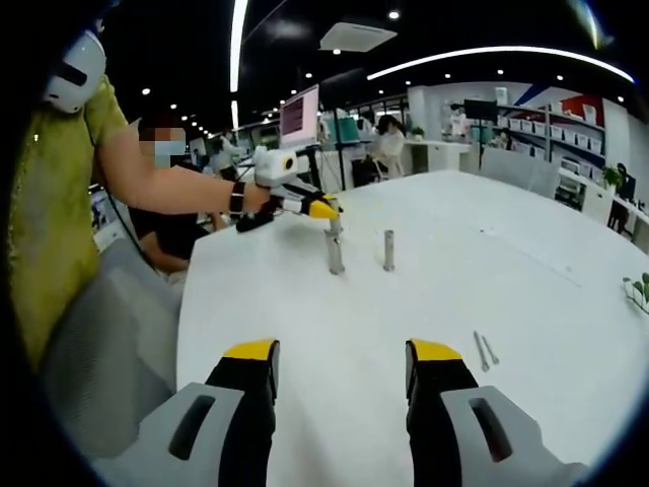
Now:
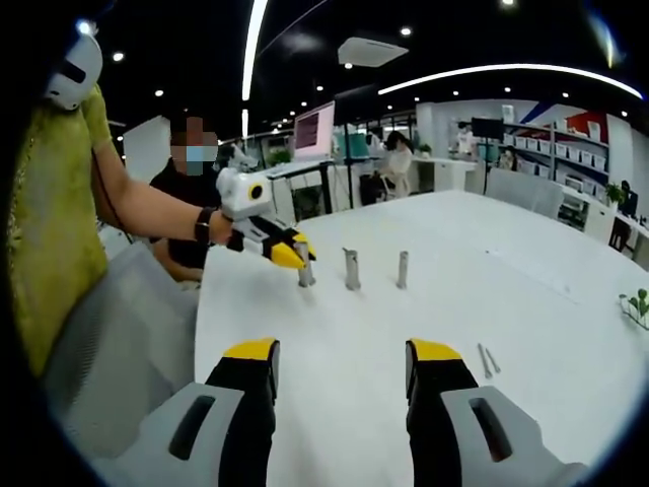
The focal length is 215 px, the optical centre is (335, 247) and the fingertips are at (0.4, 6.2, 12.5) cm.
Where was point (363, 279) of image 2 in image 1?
[350, 262]
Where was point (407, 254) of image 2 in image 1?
[392, 233]
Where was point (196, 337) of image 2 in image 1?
[179, 330]
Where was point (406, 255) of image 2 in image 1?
[391, 234]
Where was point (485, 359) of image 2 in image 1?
[482, 348]
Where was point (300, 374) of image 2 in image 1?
[298, 364]
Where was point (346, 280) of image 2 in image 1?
[329, 264]
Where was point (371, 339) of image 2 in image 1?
[357, 326]
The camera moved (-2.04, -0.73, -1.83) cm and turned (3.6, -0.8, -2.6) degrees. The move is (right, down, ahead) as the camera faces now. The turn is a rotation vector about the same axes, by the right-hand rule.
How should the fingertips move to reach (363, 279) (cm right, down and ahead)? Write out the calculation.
In image 1: (350, 262)
Lens distortion: small
Without the rotation = (350, 262) rotated by (-3.6, 0.8, 2.6) degrees = (352, 276)
Shift in x = 352 - 363 = -11 px
Pixels from centre = 352 - 335 = 17 px
Depth = (focal length * move right - pixels from centre * move ahead) / shift = (215 * (-2.04) - 17 * (-1.83)) / (-11) = (-438.6 - (-31.11)) / (-11) = -407.49 / (-11) = 37.0 cm
Right of the camera = (x - centre x) * depth / focal length = (363 - 335) * 37.0 / 215 = 4.8 cm
Down from the camera = (y - centre y) * depth / focal length = (279 - 247) * 37.0 / 215 = 5.5 cm
Offset = (right, down, depth) - fingertips = (4.8, 5.5, 37.0) - (0.4, 6.2, 12.5) = (4.4, -0.7, 24.5) cm
Between the fingers? no
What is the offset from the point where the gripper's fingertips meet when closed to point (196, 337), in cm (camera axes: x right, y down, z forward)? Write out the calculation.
In image 1: (179, 330)
Lens distortion: too large to triangulate
Depth by eye ≈ 25.6 cm
Right of the camera ≈ -21.3 cm
Down from the camera ≈ 13.7 cm
Offset = (right, down, depth) - fingertips = (-21.3, 13.7, 25.6) - (0.4, 6.2, 12.5) = (-21.7, 7.5, 13.1) cm
Between the fingers? no
